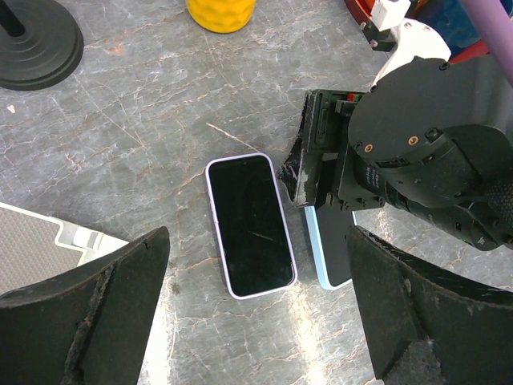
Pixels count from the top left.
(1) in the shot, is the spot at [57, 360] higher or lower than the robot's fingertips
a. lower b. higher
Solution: a
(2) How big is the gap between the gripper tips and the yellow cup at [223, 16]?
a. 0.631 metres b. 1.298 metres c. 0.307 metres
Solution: c
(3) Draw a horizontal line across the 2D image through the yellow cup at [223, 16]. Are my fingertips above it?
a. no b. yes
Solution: a
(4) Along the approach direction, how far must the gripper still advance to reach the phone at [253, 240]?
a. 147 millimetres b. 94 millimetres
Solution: b
